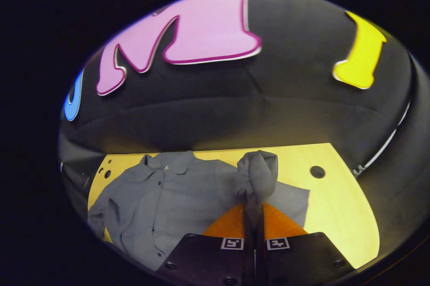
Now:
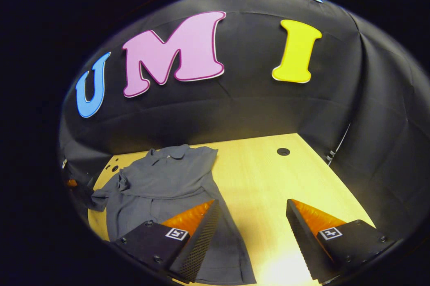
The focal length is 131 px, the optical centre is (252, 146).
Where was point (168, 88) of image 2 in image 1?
[154, 78]
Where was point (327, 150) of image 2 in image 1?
[356, 164]
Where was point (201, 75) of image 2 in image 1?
[215, 54]
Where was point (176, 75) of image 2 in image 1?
[167, 55]
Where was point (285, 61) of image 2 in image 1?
[353, 57]
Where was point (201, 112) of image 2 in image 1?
[212, 114]
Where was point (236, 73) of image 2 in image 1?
[279, 58]
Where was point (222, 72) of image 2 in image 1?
[257, 51]
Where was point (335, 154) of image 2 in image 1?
[363, 170]
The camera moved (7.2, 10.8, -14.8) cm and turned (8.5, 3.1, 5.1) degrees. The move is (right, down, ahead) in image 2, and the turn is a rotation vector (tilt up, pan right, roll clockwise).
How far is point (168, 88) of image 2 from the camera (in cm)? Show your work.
In image 1: (154, 78)
Lens distortion: too large to triangulate
Depth ≈ 30.9 cm
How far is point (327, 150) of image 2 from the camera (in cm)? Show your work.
In image 1: (356, 164)
Lens distortion: too large to triangulate
Depth ≈ 68.3 cm
